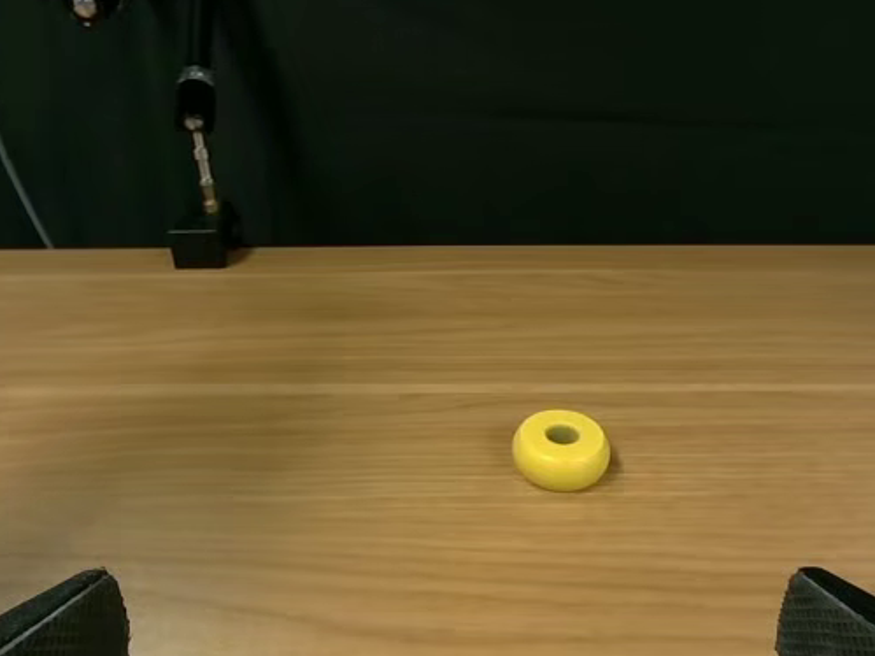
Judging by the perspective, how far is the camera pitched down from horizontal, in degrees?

about 29°

